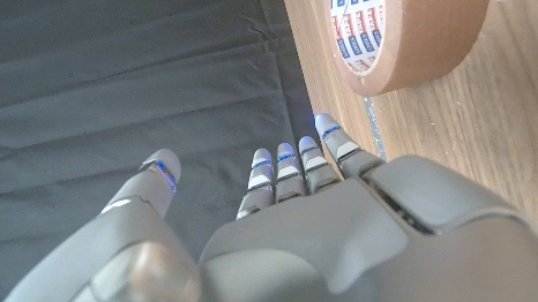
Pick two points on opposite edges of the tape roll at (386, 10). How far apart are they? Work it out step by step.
Physical size ≈ 10.5 cm
Endpoints: (326, 10), (485, 10)
Size in pixels = 485 - 326 = 159 px
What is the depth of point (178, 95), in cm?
55.7
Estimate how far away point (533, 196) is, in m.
0.133
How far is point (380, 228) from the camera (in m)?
0.062
